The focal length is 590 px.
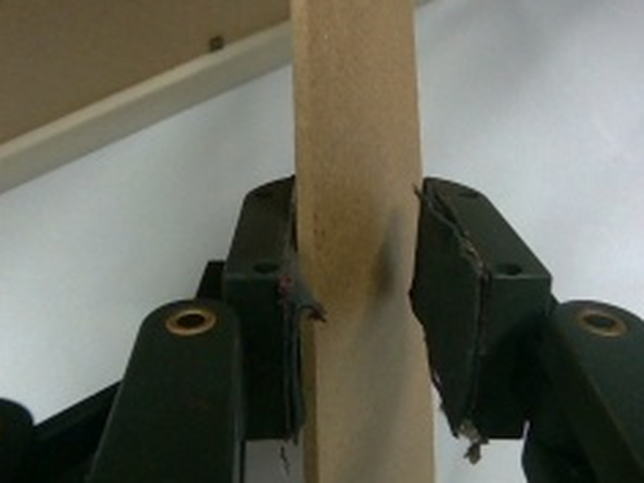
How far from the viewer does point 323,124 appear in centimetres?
8.5

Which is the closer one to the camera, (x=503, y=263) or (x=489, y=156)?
(x=503, y=263)

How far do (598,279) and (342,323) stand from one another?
0.369ft

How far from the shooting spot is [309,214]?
81 millimetres

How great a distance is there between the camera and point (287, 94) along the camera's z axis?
0.679 feet

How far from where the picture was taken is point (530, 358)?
7.8cm

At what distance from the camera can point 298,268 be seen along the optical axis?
8.2 centimetres

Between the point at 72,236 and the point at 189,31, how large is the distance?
0.074 m

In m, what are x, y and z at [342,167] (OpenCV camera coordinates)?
(0.003, -0.011, 0.090)

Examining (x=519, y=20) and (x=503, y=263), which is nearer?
(x=503, y=263)

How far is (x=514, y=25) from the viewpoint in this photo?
216 millimetres

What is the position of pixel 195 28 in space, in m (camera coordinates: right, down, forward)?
(-0.039, -0.066, 0.177)

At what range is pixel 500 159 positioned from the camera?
190 millimetres

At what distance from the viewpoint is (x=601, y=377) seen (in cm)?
6.2

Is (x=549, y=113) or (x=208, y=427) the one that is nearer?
(x=208, y=427)

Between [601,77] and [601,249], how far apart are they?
6.7cm

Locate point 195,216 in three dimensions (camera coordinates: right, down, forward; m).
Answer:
(-0.040, -0.008, 0.187)

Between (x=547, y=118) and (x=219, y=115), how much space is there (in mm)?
111

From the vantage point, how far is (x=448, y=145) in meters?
0.193

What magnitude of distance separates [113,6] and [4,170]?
0.231 feet

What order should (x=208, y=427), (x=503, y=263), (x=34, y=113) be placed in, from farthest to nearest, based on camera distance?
(x=34, y=113), (x=503, y=263), (x=208, y=427)

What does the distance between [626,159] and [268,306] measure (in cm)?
15.6

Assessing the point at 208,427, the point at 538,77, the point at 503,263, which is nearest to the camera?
the point at 208,427
